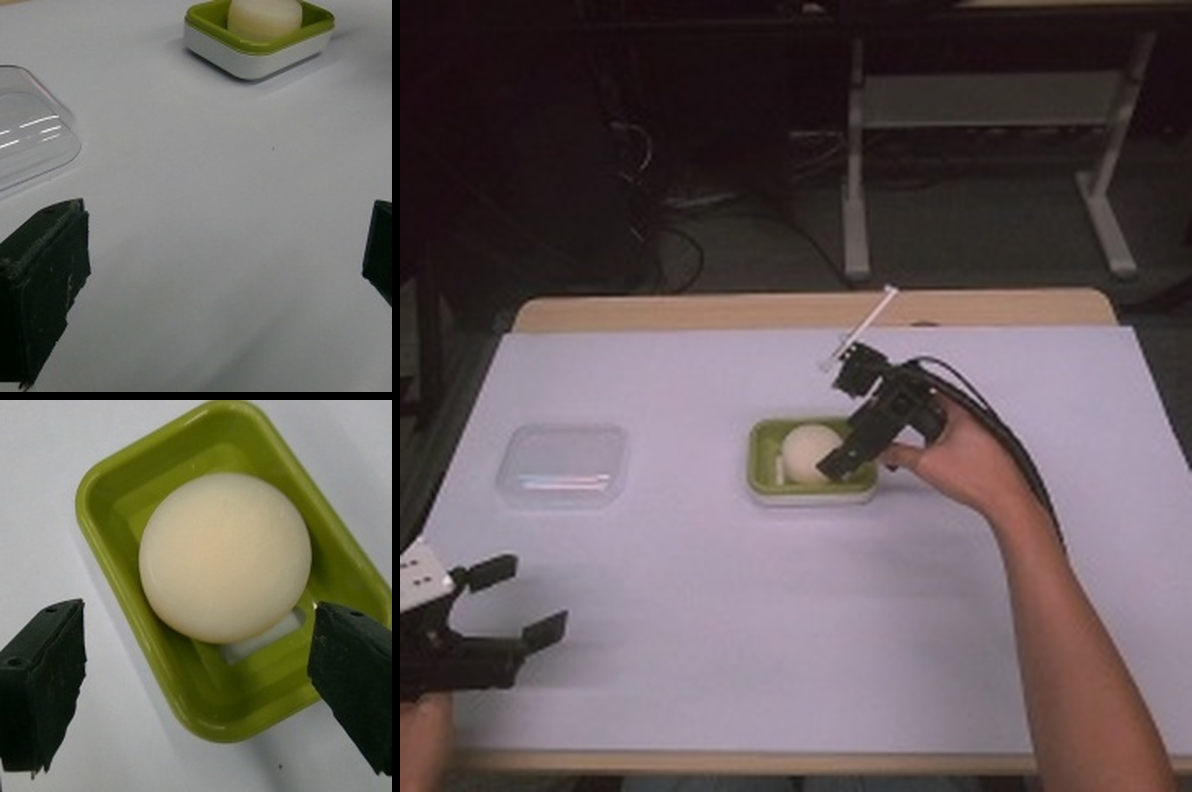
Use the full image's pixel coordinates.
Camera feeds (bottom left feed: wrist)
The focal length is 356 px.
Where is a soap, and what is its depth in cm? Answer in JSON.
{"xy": [223, 555], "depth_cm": 12.9}
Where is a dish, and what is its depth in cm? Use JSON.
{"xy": [144, 490], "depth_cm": 17.1}
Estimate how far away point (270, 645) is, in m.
0.16
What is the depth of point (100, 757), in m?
0.17
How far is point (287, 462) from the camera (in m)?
0.15
